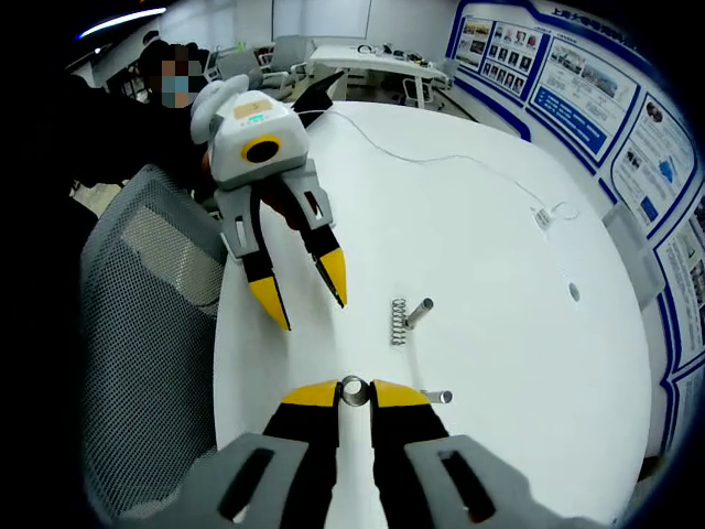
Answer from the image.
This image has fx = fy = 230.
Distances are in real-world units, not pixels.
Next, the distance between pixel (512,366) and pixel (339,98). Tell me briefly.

Roughly 106.2 inches in a straight line.

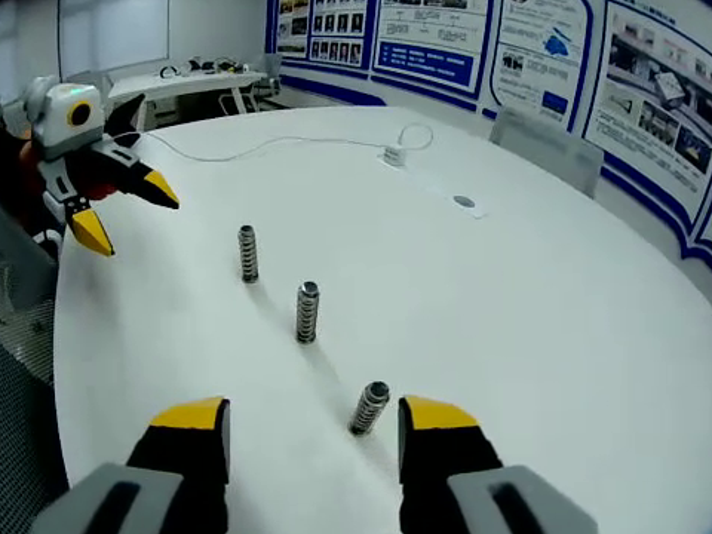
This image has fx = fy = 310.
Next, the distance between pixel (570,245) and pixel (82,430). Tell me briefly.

Roughly 27.0 inches in a straight line.

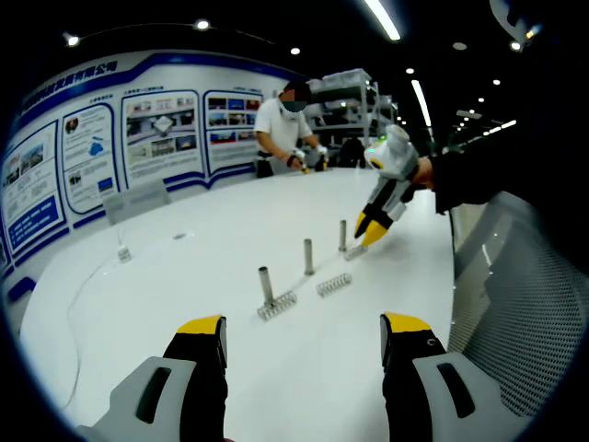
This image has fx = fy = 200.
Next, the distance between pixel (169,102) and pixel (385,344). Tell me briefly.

Roughly 96.8 inches in a straight line.

